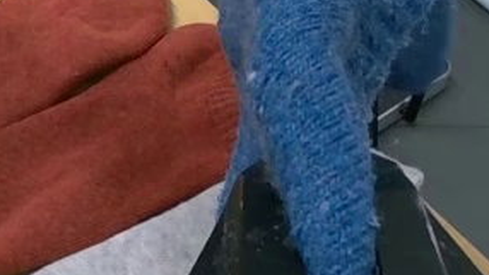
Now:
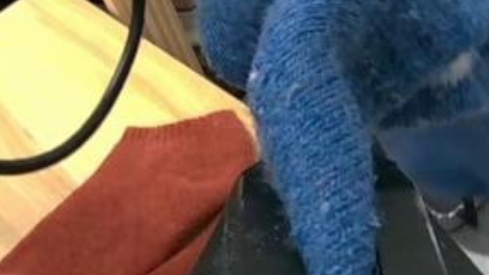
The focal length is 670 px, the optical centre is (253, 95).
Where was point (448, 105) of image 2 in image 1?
moved
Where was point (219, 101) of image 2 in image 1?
out of view
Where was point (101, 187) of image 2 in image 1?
out of view
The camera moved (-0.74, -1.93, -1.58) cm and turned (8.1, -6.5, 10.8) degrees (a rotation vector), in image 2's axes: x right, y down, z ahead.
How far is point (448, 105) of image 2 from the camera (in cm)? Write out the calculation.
Same point in image 1: it moved, so can't triangulate
Estimated depth ≈ 10.0 cm
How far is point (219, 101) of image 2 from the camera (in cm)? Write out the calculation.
Same point in image 1: out of view, so can't triangulate
Estimated depth ≈ 40.5 cm
